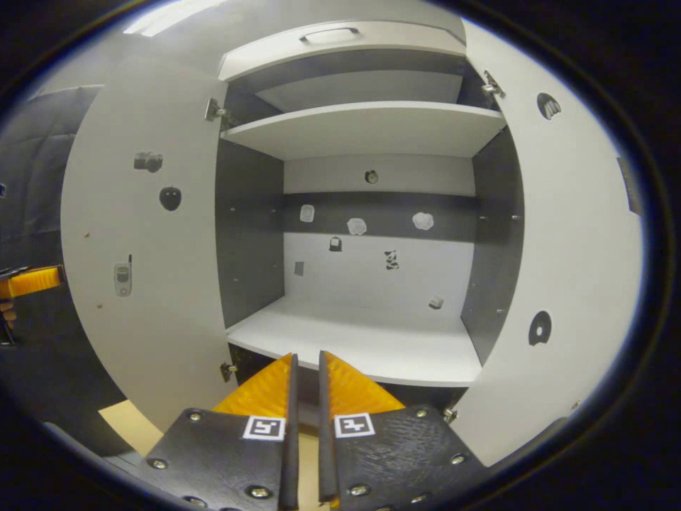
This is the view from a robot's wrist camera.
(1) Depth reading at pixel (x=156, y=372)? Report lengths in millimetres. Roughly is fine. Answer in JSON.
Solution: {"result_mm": 183}
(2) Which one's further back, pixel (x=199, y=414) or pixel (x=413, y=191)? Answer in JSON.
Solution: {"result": "pixel (x=413, y=191)"}
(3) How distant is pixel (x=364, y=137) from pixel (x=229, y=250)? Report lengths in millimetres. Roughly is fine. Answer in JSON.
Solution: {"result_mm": 305}
